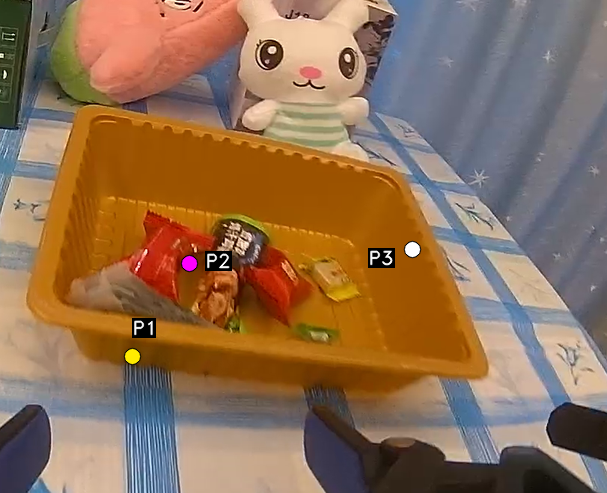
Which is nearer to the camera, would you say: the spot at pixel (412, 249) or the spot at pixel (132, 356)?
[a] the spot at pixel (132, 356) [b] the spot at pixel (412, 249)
a
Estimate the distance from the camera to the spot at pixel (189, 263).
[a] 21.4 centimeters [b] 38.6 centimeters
b
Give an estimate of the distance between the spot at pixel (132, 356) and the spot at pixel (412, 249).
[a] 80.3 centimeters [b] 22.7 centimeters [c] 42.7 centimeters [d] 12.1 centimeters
b
